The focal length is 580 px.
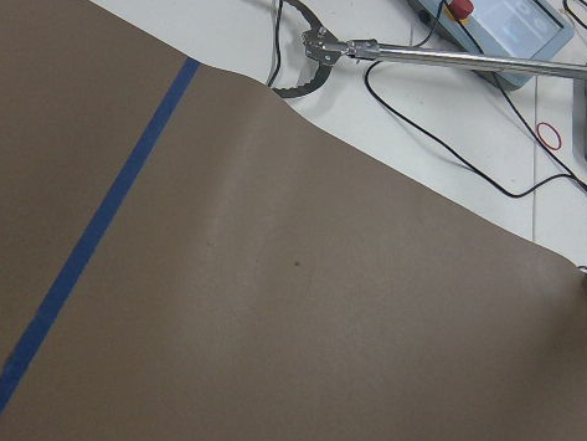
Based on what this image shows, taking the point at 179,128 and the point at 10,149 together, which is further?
the point at 179,128

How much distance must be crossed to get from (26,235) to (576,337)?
0.399 meters

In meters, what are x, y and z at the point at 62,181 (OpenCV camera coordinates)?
(-0.133, -0.022, 0.331)

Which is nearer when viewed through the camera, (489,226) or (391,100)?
(489,226)

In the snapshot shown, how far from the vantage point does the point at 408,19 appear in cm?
73.4

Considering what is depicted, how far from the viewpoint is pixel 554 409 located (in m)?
0.413

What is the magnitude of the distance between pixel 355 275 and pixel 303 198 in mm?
64

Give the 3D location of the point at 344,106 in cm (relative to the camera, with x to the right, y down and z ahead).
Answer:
(5.5, -12.2, 61.6)

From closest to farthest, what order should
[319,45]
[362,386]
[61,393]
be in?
[61,393], [362,386], [319,45]

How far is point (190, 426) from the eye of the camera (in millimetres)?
303

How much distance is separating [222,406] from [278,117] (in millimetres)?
207

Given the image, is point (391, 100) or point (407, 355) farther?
point (391, 100)

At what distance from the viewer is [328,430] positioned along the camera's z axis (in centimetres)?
33.5

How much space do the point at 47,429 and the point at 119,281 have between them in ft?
0.268

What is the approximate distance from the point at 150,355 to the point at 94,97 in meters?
0.167

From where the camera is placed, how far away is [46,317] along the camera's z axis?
0.296 metres

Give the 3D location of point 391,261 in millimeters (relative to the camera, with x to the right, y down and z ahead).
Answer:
(69, 29, 409)

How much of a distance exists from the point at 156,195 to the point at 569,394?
0.325 metres

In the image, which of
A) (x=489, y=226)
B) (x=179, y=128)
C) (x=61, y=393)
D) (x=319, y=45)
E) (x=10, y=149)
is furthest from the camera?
(x=319, y=45)

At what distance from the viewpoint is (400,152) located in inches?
24.55

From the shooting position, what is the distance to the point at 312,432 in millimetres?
331

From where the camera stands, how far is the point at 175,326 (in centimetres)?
32.3

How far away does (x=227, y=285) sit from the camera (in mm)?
347
